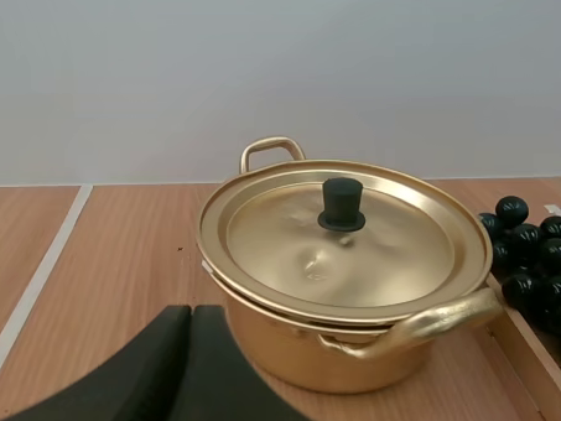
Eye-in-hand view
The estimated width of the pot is 15.8 centimeters.
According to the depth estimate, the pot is 25.9 centimeters from the camera.
